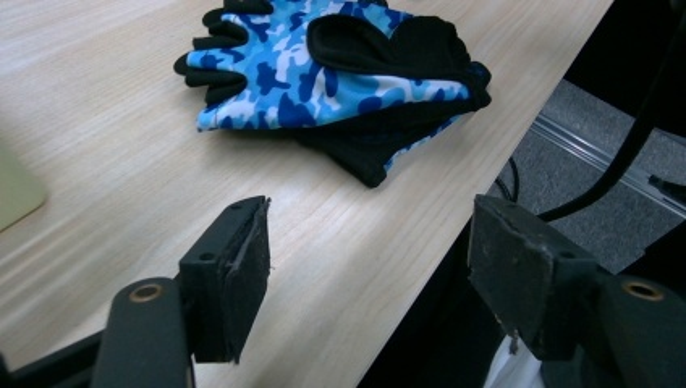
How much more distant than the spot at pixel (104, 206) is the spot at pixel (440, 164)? 0.032 meters
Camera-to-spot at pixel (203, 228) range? 0.126 meters
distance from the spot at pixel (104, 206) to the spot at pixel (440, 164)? 0.134 meters
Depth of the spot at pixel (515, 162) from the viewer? 0.853 meters
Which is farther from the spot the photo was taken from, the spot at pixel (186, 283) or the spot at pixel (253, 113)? The spot at pixel (253, 113)
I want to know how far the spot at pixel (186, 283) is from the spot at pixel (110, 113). 0.117 meters
